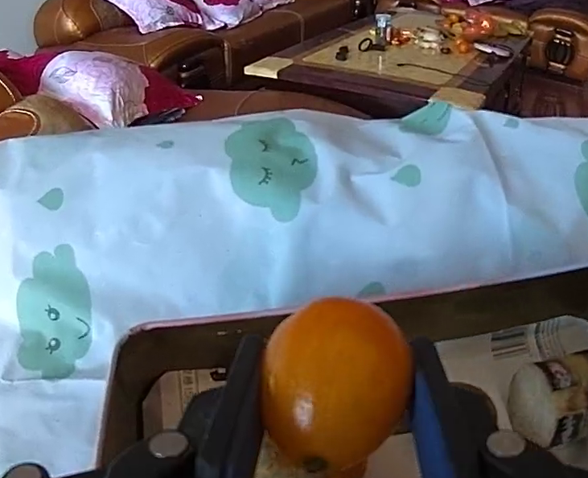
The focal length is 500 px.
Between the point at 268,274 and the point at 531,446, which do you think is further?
the point at 268,274

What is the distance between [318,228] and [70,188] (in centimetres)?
12.4

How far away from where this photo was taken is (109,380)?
0.142 meters

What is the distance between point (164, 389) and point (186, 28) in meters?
2.176

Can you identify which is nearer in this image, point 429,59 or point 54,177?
point 54,177

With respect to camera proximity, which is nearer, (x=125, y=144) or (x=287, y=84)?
(x=125, y=144)

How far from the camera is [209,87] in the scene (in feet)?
6.929

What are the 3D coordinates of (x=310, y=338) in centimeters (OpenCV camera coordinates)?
(0.3, 2.1, 10.2)

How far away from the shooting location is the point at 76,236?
0.220 m

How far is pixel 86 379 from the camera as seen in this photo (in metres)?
0.199

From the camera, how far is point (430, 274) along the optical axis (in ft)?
0.709

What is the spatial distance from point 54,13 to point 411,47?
175.2 cm

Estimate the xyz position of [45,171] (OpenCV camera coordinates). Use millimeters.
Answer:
(-129, -34, 231)

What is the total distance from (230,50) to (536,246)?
7.023ft

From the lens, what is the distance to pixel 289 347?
102mm

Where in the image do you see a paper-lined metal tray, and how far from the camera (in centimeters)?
(509,316), 18.8 centimeters

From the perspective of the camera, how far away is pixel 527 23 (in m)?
2.628

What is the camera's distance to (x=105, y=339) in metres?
0.210

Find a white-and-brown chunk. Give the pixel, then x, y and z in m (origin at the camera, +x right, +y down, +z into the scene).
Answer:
(560, 397), at (0.088, 0.054, 0.141)
